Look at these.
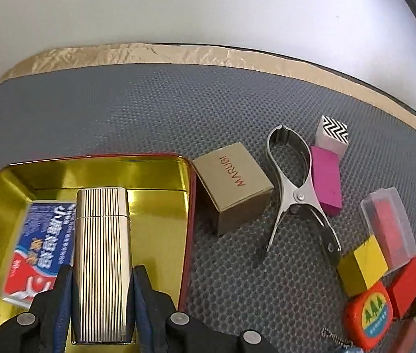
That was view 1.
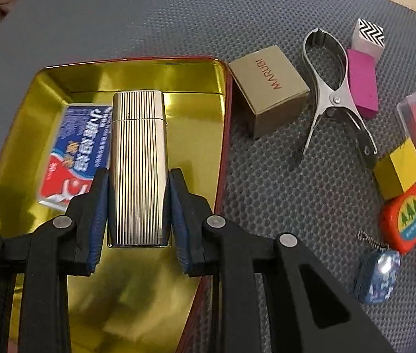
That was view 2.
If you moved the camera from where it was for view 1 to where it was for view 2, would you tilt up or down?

Down.

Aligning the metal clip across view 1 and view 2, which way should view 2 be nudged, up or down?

Down.

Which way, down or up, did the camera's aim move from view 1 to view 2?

Down.

